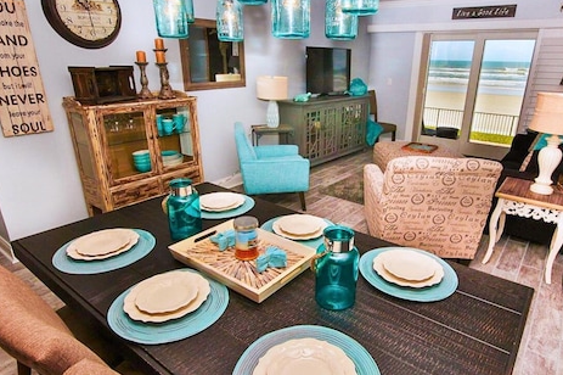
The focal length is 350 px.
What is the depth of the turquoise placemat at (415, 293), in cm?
114.3
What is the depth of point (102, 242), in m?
1.356
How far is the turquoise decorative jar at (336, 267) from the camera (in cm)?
104.8
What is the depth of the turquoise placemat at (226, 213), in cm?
168.2
